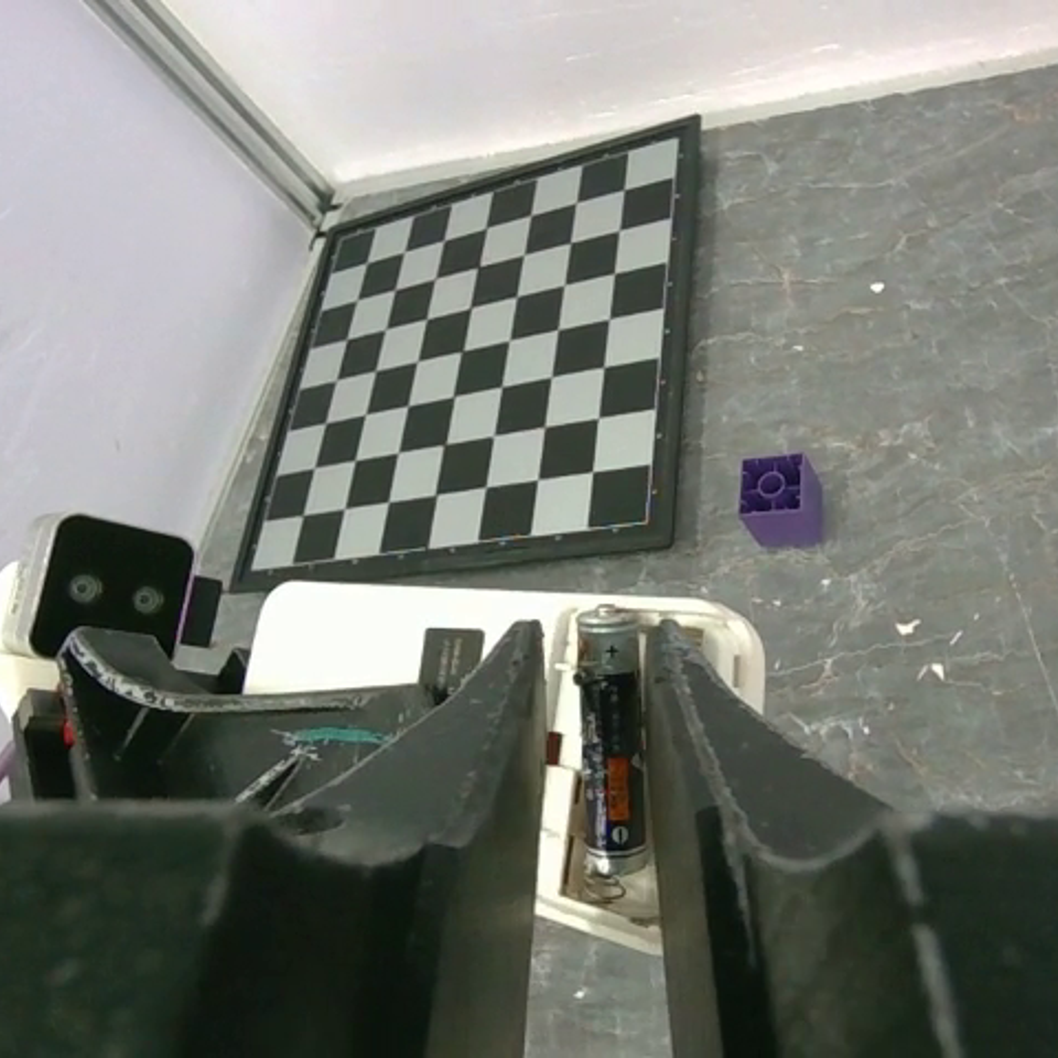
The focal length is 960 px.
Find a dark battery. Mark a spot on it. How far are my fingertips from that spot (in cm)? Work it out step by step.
Where the fingertips would meet: pixel (595, 639), depth ≈ 15.0 cm
Dark battery: pixel (607, 627), depth ≈ 15.1 cm
Ahead = object depth − fingertip depth = 15.1 − 15.0 = 0.1 cm
Right of the fingertips ≈ 0.2 cm
Down from the fingertips ≈ -0.2 cm
Straight-line distance = √(ahead² + right² + down²) = √(0.1² + 0.2² + (-0.2)²) = 0.3 cm
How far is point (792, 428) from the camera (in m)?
0.519
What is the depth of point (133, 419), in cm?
72.6
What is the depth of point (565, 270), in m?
0.619
